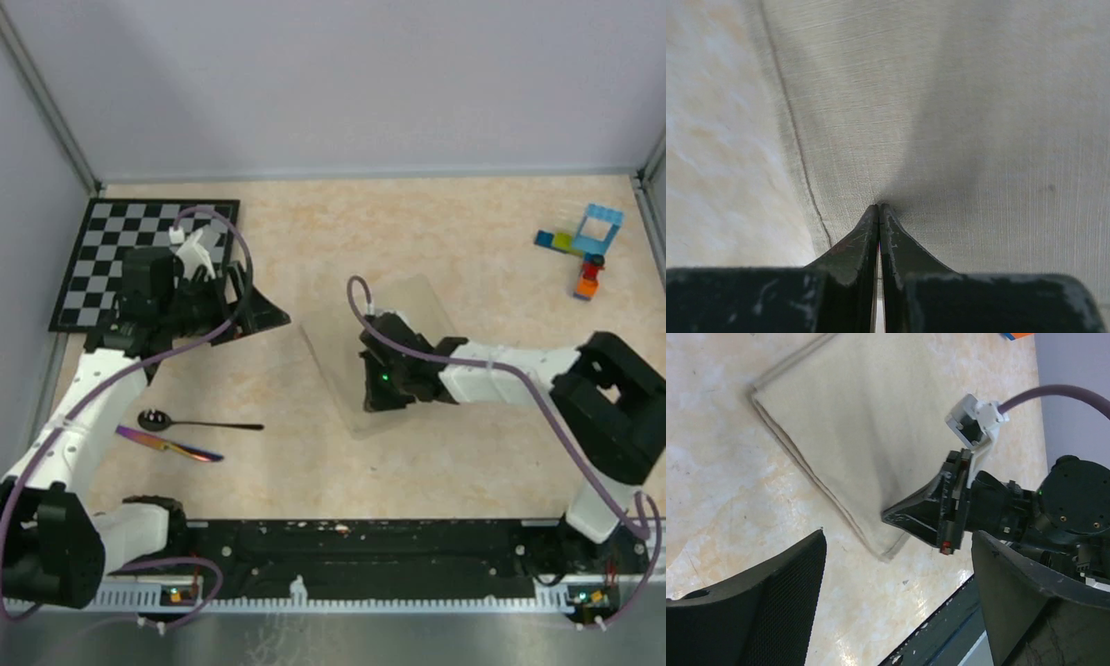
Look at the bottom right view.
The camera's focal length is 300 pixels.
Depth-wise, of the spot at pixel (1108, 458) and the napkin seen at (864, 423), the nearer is the napkin seen at (864, 423).
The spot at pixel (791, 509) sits 30.2 cm from the camera.
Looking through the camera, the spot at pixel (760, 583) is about 8.4 cm away.
